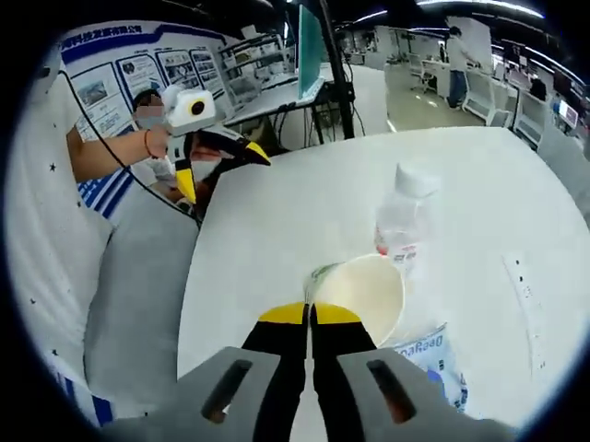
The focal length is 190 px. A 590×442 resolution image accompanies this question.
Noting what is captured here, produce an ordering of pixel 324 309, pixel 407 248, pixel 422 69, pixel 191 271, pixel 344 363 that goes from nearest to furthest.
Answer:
pixel 344 363, pixel 324 309, pixel 407 248, pixel 191 271, pixel 422 69

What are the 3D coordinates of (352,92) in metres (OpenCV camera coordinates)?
(0.139, -0.363, 0.482)

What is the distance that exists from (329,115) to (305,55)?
6.283 feet

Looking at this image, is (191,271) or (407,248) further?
(191,271)

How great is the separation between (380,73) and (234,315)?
206.2 centimetres

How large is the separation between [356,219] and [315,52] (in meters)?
0.501

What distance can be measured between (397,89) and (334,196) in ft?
14.418

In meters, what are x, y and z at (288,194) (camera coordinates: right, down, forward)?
(-0.037, -0.043, 0.410)

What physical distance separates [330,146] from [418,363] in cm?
51.8

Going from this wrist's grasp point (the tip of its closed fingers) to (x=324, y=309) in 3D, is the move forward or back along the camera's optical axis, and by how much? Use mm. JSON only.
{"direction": "back", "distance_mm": 30}

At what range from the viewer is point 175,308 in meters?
0.286

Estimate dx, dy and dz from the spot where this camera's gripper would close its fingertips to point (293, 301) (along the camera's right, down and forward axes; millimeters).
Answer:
(-28, 67, 127)

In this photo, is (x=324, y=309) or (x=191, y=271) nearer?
(x=324, y=309)

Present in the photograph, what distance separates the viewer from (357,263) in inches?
4.67

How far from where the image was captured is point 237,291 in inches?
11.02

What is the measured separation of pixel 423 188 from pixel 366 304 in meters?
0.092

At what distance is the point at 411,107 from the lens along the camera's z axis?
2.473 m

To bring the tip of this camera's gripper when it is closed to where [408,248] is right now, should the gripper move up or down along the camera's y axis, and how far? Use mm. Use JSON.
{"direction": "up", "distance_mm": 24}

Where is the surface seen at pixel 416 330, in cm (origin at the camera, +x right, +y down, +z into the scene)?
(14.1, 14.7, 18.6)

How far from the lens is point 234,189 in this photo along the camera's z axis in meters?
0.473

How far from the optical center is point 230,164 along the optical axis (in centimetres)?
94.1

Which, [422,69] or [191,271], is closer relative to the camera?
[191,271]

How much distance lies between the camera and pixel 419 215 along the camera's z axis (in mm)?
145

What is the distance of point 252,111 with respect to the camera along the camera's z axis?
1.499ft

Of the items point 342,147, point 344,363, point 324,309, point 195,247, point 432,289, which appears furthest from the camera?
point 342,147

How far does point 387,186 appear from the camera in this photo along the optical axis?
363 mm

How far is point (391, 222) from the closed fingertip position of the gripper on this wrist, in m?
0.087
